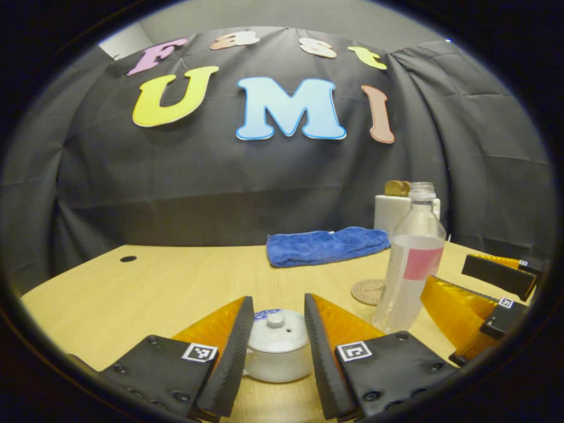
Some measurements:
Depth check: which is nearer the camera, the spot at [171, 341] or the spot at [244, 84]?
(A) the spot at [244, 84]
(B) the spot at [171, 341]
(B) the spot at [171, 341]
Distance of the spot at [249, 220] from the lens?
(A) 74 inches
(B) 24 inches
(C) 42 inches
(B) 24 inches
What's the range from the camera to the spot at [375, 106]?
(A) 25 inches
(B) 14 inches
(A) 25 inches
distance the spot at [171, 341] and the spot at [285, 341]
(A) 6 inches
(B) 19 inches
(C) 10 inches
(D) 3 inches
(D) 3 inches
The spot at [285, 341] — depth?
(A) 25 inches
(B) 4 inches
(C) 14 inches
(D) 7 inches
(B) 4 inches
